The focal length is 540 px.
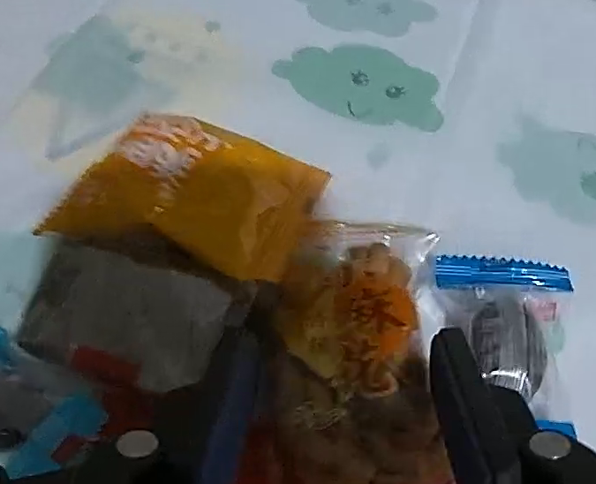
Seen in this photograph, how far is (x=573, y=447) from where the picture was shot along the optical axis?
0.254 ft

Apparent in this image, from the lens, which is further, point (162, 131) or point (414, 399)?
point (162, 131)

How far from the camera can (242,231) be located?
0.459ft

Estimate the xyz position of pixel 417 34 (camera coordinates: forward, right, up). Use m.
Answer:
(0.216, 0.050, 0.088)

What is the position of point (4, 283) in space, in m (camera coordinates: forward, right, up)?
(0.168, -0.101, -0.016)

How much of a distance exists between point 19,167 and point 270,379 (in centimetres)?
13.5

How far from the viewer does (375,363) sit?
0.122m

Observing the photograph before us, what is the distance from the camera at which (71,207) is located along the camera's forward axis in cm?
14.8

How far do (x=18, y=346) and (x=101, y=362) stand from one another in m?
0.033

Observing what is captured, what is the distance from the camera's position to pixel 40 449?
12.2cm

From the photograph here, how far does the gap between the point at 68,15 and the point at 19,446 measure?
20.1cm

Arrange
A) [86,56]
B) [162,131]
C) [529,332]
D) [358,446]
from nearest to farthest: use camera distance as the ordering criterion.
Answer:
[358,446], [529,332], [162,131], [86,56]

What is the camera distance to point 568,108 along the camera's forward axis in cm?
19.5

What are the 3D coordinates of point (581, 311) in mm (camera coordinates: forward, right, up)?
(156, 90, -24)

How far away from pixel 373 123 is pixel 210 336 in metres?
0.103

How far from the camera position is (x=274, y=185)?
15.4 centimetres

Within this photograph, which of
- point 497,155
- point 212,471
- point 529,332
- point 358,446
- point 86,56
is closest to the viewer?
point 212,471

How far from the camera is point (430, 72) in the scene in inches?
8.07

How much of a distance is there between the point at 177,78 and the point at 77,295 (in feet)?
0.354

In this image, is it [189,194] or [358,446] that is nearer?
[358,446]

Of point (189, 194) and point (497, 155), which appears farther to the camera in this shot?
point (497, 155)

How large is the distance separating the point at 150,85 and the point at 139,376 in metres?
0.126

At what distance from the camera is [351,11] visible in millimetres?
224
